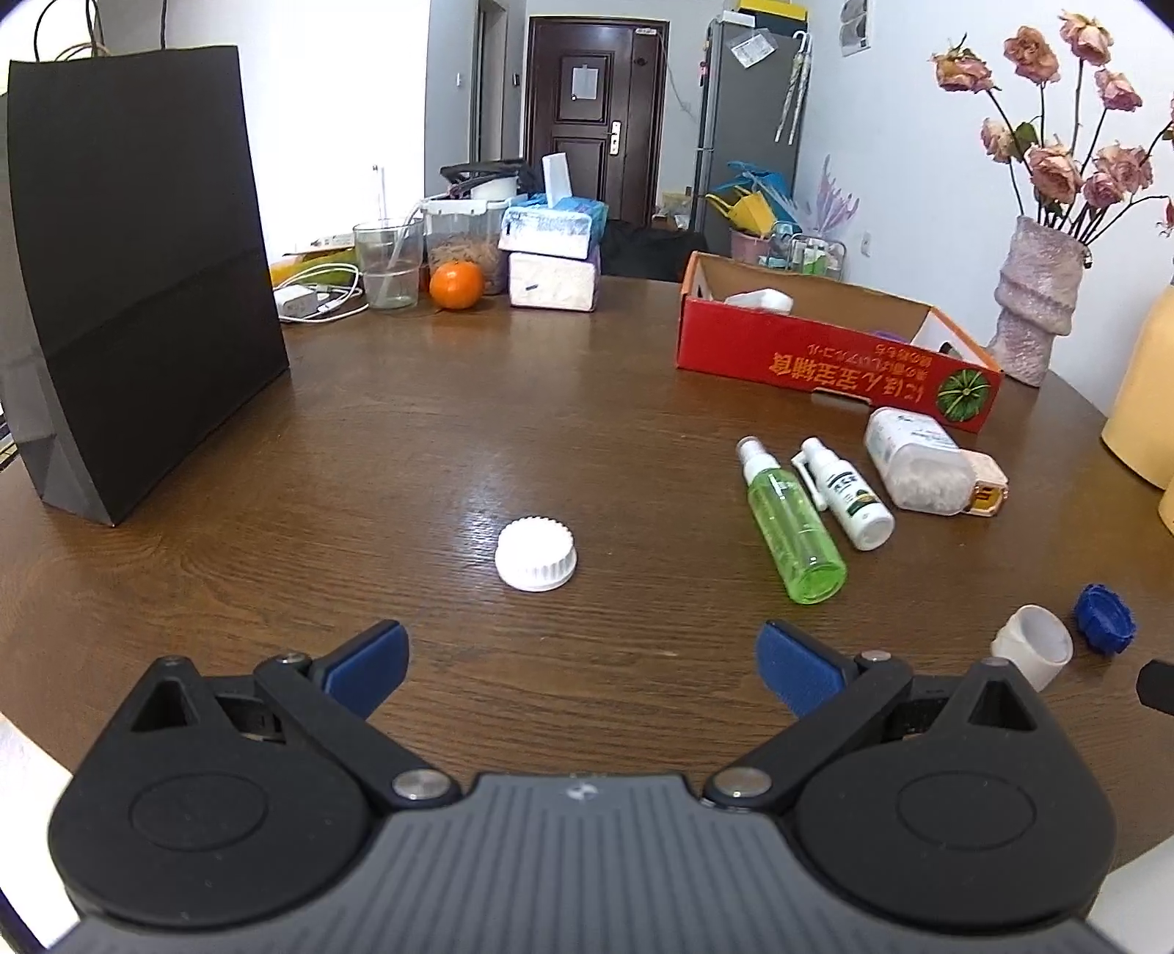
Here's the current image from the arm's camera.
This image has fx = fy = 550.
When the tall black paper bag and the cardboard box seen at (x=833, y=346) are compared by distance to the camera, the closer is the tall black paper bag.
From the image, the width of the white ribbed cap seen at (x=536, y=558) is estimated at 40 mm.
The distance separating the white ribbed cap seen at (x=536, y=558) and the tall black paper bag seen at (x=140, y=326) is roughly 320 mm.
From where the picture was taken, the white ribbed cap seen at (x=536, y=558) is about 264 mm away.
